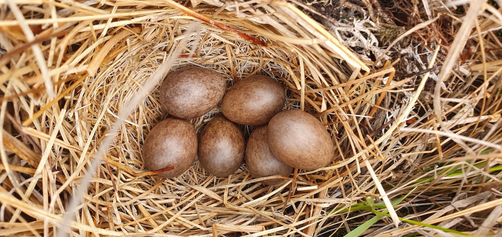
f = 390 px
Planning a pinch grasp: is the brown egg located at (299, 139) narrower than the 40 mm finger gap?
Yes.

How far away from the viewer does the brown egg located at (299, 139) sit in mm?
104 mm.

